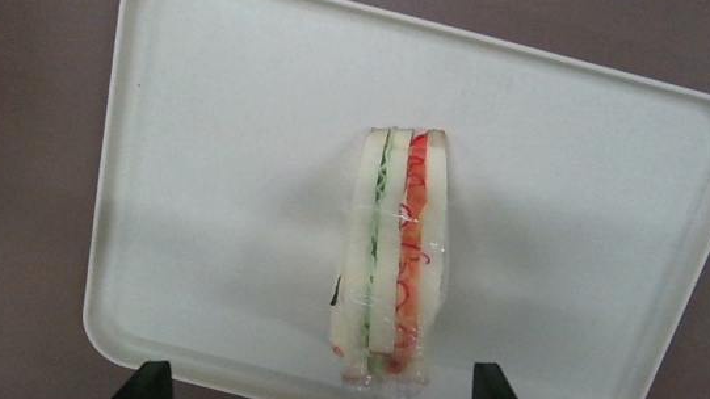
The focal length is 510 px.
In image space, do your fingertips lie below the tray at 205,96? Yes.
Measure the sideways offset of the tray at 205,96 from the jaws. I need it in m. Estimate: 0.086 metres left.
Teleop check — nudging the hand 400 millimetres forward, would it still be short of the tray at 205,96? no
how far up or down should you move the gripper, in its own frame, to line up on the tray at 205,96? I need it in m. It's 0.094 metres up.
